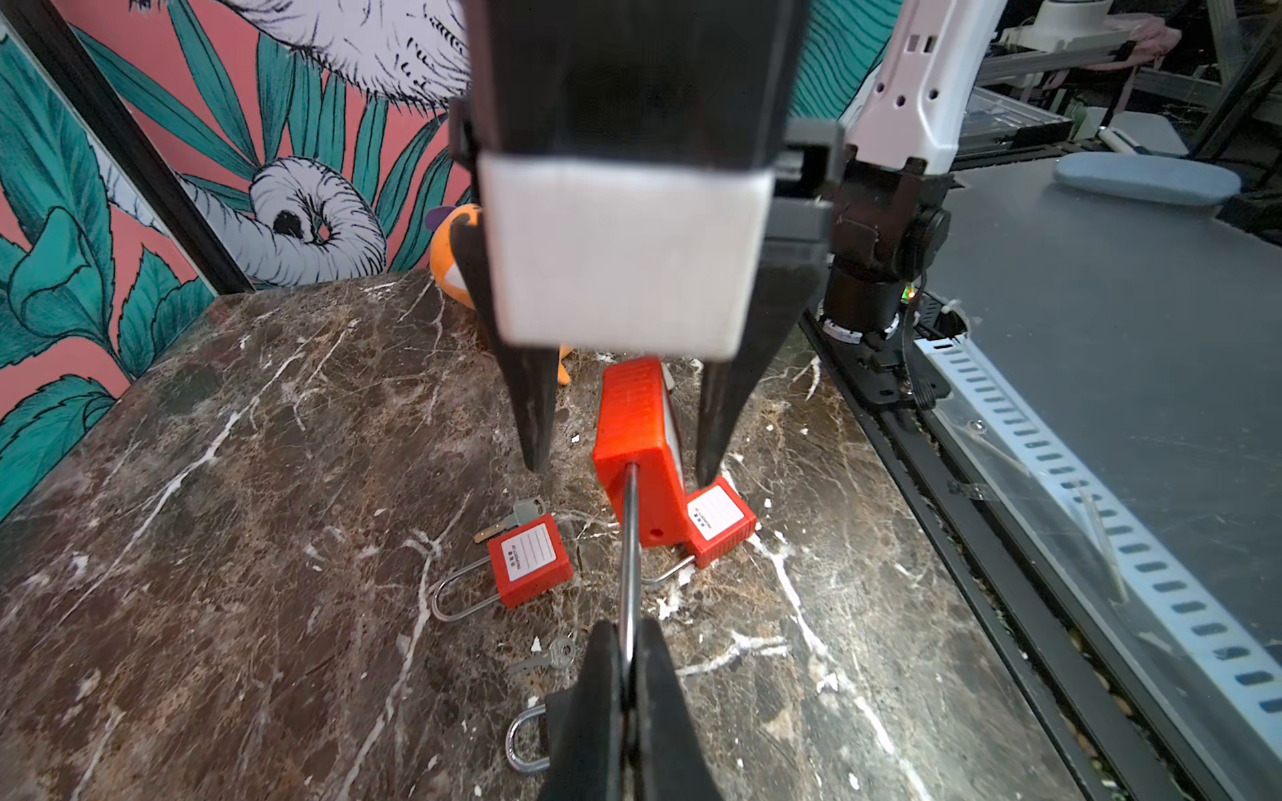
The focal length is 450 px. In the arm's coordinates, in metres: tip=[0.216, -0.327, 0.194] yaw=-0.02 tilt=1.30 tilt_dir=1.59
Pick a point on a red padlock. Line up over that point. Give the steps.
Red padlock: pixel (635, 445)
Spot straight below the gripper: (672, 796)
Gap right in the image ≈ 0.004 m
Gap up in the image ≈ 0.043 m
Image right, in the arm's axes = (cos(yaw), sin(yaw)) = (cos(-0.02), sin(-0.02)) = (1.000, -0.020)
Image up, in the arm's axes = (-sin(yaw), cos(yaw)) = (0.020, 1.000)
Move = gap right × image right + gap up × image up = 0.004 × (1.000, -0.020) + 0.043 × (0.020, 1.000) = (0.005, 0.043) m
Goal = tip + move = (0.216, -0.327) + (0.005, 0.043) = (0.221, -0.284) m
Length of the move = √(0.005² + 0.043²) = 0.043 m
Lined up to begin with (within 0.02 m)? 0.043 ≥ 0.02, so no
